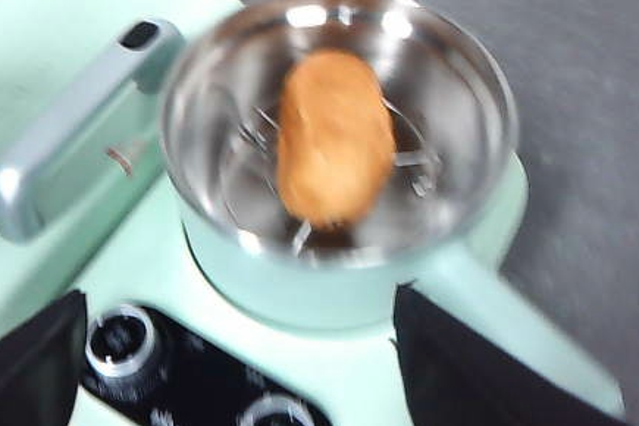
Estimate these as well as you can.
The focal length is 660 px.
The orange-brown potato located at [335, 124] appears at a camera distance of 29.4cm.
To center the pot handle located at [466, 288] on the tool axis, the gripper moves 9.1cm to the right and 7.6cm down.
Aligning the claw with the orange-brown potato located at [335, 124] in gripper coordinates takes 4.3cm to the right and 2.3cm down.
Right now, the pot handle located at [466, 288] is 17.1cm from the gripper tips.
